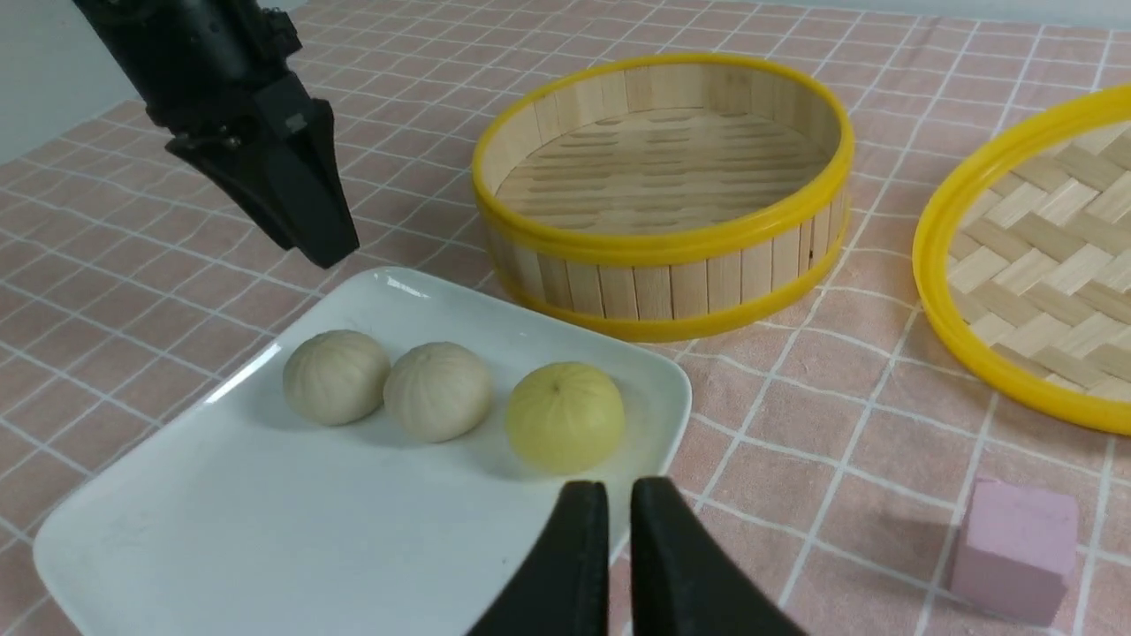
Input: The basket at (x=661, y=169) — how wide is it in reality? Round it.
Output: ~20 cm
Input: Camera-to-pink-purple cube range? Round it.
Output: ~28 cm
